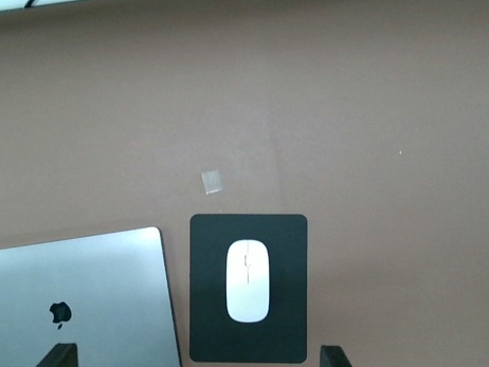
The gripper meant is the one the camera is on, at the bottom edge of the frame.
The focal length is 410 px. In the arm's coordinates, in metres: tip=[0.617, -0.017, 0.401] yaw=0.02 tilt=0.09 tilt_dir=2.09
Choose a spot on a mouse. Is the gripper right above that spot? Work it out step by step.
Mouse: pixel (247, 254)
Going straight down, the gripper lands at: (232, 242)
Gap right in the picture: about 0.021 m
Gap up in the picture: about -0.016 m
Picture right, in the arm's axes = (cos(yaw), sin(yaw)) = (cos(0.02), sin(0.02)) = (1.000, 0.020)
Picture up, in the arm's axes = (-sin(yaw), cos(yaw)) = (-0.020, 1.000)
Move = gap right * picture right + gap up * picture up = 0.021 * (1.000, 0.020) + (-0.016) * (-0.020, 1.000) = (0.021, -0.016) m
New position = tip + move = (0.617, -0.017) + (0.021, -0.016) = (0.638, -0.033) m
Distance to move = sqrt(0.021^2 + (-0.016)^2) = 0.026 m
Lined up (within 0.02 m)? 0.026 >= 0.02, so no
